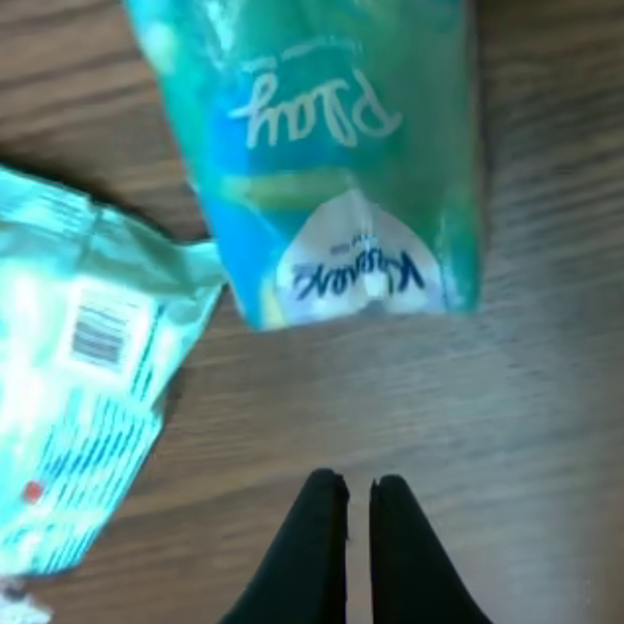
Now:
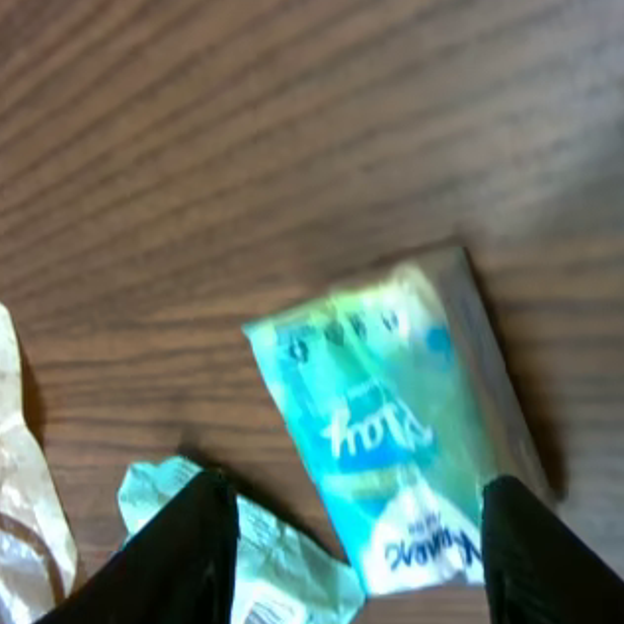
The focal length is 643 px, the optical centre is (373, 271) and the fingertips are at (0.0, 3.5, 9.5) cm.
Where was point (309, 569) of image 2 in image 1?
[145, 255]
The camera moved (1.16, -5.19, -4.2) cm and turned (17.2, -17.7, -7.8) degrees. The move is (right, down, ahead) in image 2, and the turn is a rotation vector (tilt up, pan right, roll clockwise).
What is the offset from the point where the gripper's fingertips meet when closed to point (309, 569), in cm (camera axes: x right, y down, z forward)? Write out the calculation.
Same point in image 1: (145, 255)
Lens distortion: small
Without the rotation = (145, 255) rotated by (-17.2, 17.7, 7.8) degrees = (341, 432)
Shift in y = 432 - 569 = -137 px
Pixels from centre = 432 - 271 = 161 px
Depth = (focal length × move down - pixels from centre × move ahead) / shift = (643 × (-5.19) - 161 × (-4.2)) / (-137) = (-3337.17 - (-676.2)) / (-137) = -2660.97 / (-137) = 19.4 cm
Right of the camera = (x - centre x) × depth / focal length = (309 - 373) × 19.4 / 643 = -1.9 cm
Down from the camera = (y - centre y) × depth / focal length = (569 - 271) × 19.4 / 643 = 9.0 cm
From the fingertips = (right, down, depth) - fingertips = (-1.9, 9.0, 19.4) - (0.0, 3.5, 9.5) = (-1.9, 5.5, 9.9) cm
If I closed now, would that point be between the fingertips? no
